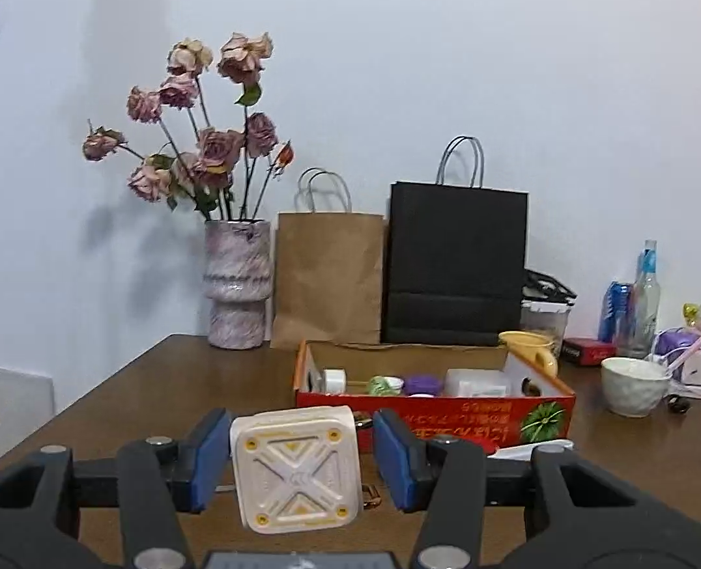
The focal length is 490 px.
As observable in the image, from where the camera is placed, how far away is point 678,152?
92.3 cm

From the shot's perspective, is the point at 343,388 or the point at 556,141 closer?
the point at 343,388

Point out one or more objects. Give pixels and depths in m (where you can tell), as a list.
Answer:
- cream square box (295,471): 0.126 m
- purple lid (422,384): 0.692 m
- green bottle (382,384)
- clear plastic case (475,384)
- white roll (334,381): 0.643 m

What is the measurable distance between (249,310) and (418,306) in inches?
12.17

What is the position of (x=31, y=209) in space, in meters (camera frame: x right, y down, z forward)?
(-0.747, -0.184, 0.962)

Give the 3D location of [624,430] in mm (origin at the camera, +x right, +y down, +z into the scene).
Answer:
(390, 198, 585)

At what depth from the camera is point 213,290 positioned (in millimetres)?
861

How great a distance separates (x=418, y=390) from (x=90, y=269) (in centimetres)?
76.5

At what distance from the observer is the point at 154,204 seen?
96.1 centimetres

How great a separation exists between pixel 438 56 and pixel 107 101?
0.721 m

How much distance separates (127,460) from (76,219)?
1.062 metres

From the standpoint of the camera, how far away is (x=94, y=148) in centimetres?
77.0

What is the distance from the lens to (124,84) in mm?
923

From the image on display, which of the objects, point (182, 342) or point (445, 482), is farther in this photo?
point (182, 342)

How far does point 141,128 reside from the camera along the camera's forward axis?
931 millimetres

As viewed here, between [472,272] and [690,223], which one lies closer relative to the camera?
[472,272]

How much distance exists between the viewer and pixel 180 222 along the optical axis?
0.967 metres

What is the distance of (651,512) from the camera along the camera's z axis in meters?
0.064
